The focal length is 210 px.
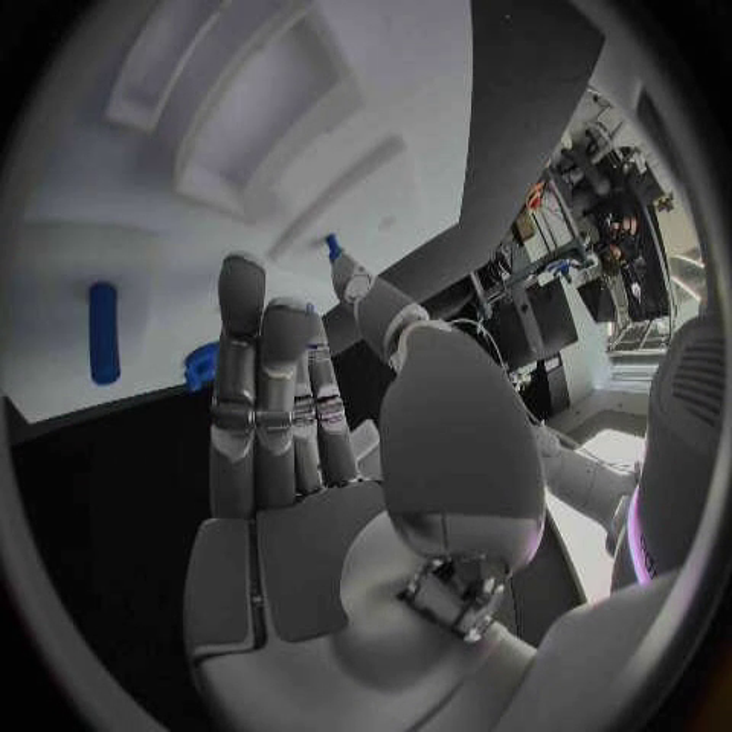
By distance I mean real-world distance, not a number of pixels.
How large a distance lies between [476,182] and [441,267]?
0.723 feet

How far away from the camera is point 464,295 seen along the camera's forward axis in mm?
1214

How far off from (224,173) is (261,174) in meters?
0.018

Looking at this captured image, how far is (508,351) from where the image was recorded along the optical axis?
1.022 metres

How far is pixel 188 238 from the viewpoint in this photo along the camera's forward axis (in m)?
0.080

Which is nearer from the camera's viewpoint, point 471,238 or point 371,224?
point 371,224

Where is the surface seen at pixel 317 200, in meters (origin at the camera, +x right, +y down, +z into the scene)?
(-0.025, -0.081, 0.110)

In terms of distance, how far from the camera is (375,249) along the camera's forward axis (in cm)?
19.4

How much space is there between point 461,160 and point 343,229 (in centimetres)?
10.4

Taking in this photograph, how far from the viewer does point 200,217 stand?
0.075 metres

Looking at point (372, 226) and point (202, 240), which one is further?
point (372, 226)

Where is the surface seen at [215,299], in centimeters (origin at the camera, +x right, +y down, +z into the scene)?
(-11.7, -4.3, 14.0)

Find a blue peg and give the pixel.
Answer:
(104, 331)

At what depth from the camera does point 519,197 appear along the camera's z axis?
20.1 cm

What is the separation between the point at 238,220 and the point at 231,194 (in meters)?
0.017

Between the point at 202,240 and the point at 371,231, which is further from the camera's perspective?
the point at 371,231

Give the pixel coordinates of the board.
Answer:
[124,200]

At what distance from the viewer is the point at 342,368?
1532mm

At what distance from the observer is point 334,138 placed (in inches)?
3.00
